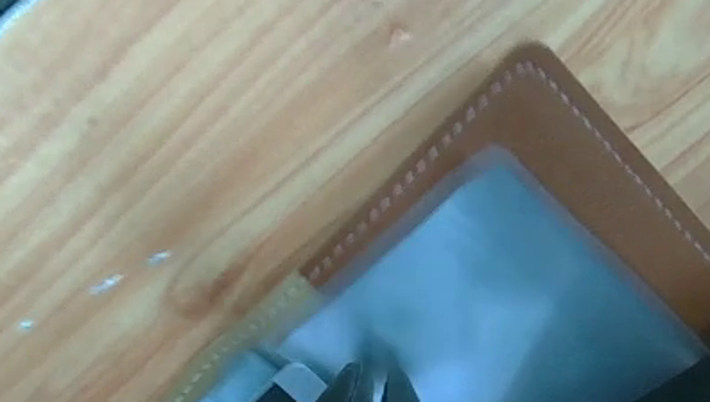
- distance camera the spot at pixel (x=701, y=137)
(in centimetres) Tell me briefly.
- The spot at pixel (x=701, y=137) appears at a camera distance of 16.2 cm.
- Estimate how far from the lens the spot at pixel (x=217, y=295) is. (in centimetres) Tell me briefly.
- Seen from the camera, the spot at pixel (x=217, y=295) lies at a depth of 15.1 cm.
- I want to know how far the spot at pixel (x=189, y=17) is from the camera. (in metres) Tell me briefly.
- The estimated depth of the spot at pixel (x=189, y=17) from the camera is 0.140 m.
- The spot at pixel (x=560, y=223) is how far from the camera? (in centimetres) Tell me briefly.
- Looking through the camera, the spot at pixel (x=560, y=223) is about 15.5 cm away.
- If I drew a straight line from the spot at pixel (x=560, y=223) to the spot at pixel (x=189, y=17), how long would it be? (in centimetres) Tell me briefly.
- Straight-line distance, the spot at pixel (x=560, y=223) to the spot at pixel (x=189, y=17): 8.0 cm.
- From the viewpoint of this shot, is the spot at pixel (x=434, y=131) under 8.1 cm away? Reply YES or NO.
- NO.
